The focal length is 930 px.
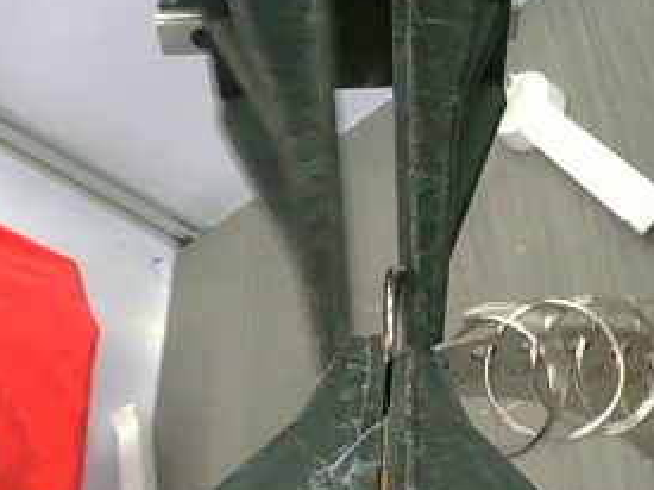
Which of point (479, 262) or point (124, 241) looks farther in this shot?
point (124, 241)

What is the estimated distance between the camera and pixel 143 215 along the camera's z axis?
1.096 meters

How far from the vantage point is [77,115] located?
3.282 feet

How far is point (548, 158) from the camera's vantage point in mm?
695

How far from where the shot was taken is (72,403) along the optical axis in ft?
2.377

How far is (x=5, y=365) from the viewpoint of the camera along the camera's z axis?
2.307 ft

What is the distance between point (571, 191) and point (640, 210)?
0.286 feet

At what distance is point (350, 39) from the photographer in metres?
0.191

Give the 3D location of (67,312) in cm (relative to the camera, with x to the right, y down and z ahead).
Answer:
(-20.6, 5.4, 76.0)

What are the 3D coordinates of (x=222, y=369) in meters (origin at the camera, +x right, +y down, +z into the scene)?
(-0.099, 0.120, 0.902)

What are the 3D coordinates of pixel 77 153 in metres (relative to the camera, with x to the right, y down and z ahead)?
(-0.272, -0.100, 1.043)

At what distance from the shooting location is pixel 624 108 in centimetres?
66.1

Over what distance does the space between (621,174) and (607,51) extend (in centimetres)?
14.4

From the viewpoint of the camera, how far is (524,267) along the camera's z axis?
26.02 inches

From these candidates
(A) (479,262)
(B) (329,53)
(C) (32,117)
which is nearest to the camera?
(B) (329,53)

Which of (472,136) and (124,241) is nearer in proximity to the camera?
(472,136)

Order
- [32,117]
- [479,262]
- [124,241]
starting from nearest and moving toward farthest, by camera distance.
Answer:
[479,262], [32,117], [124,241]

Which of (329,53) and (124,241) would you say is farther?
(124,241)

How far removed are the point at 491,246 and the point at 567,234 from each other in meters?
0.070

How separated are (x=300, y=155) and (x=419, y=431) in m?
0.058

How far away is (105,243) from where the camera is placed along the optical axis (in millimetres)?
1057

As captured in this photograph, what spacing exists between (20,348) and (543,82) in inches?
17.51

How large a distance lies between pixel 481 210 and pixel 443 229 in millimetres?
584
